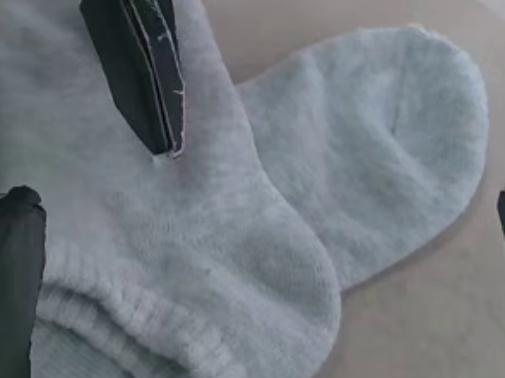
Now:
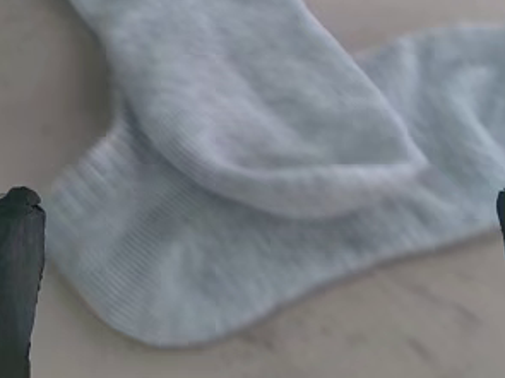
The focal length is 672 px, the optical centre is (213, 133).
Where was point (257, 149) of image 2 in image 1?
hidden
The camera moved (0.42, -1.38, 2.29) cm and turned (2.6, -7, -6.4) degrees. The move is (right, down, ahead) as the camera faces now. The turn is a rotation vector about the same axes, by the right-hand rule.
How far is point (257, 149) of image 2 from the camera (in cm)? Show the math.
Same point in image 1: hidden, so can't triangulate
Estimated depth ≈ 20.3 cm
